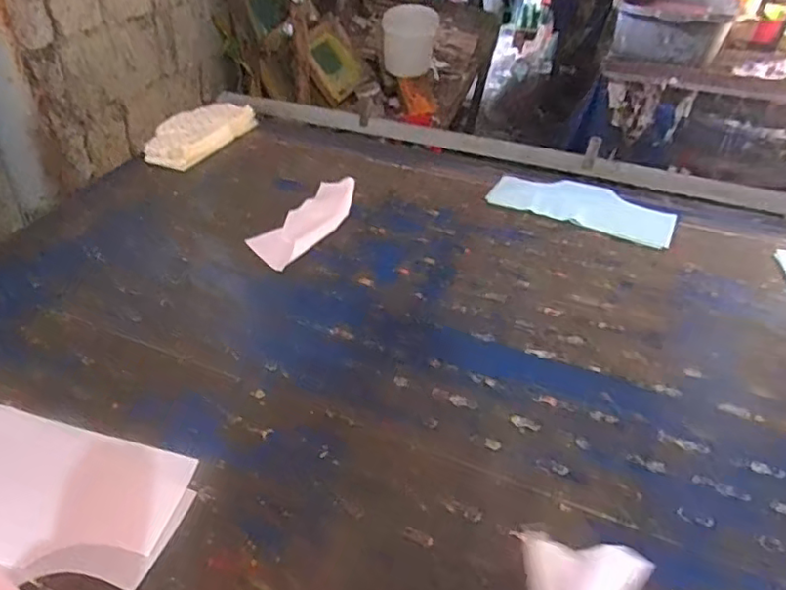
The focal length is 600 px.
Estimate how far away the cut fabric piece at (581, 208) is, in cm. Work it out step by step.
Opposite edges: (497, 182), (674, 231)
Real span ≈ 34.7 cm
Apparent span = √((674 − 497)² + (231 − 182)²) = 184 px
Distance from the camera = focal length × real span / apparent span = 600 × 34.7 / 184 = 113.2 cm
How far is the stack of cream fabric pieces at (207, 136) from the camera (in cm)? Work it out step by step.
Opposite edges: (151, 165), (247, 104)
Real span ≈ 25.6 cm
Apparent span = √((247 − 151)² + (165 − 104)²) = 114 px
Distance from the camera = focal length × real span / apparent span = 600 × 25.6 / 114 = 134.7 cm
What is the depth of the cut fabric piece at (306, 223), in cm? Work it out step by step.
Opposite edges: (256, 255), (354, 180)
Real span ≈ 22.4 cm
Apparent span = √((354 − 256)² + (255 − 180)²) = 123 px
Distance from the camera = focal length × real span / apparent span = 600 × 22.4 / 123 = 109.3 cm
